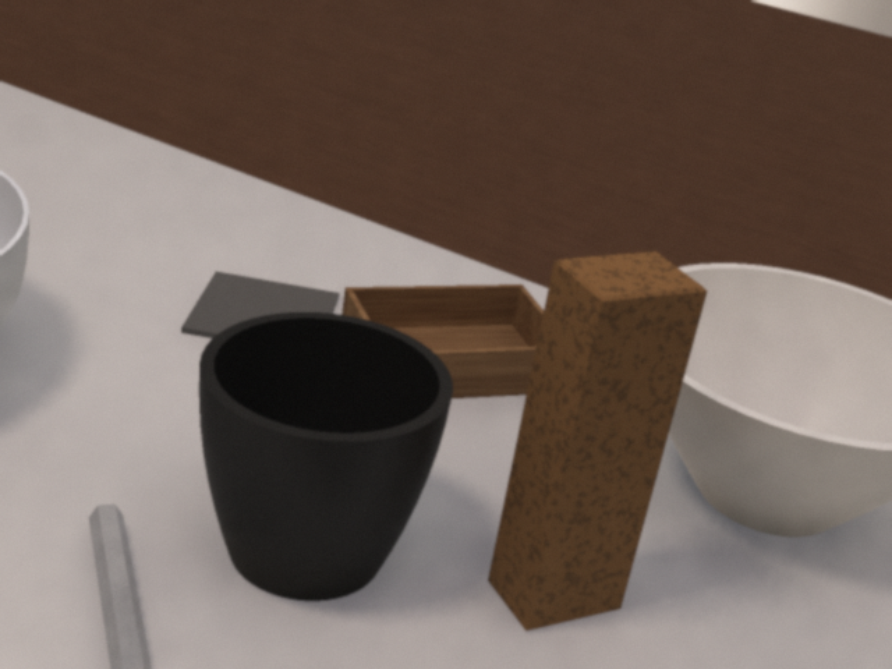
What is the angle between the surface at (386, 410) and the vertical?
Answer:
8 deg
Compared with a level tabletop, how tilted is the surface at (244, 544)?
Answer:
74 deg
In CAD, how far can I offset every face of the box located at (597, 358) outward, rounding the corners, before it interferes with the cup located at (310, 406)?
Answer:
19 millimeters
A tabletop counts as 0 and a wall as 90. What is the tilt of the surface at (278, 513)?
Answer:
80 deg
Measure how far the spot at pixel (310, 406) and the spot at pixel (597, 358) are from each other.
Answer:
99 millimeters
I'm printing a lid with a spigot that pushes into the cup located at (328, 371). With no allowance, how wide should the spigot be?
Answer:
59 millimeters
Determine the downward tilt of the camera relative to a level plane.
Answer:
27 deg
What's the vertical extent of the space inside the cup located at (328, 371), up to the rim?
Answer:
56 millimeters
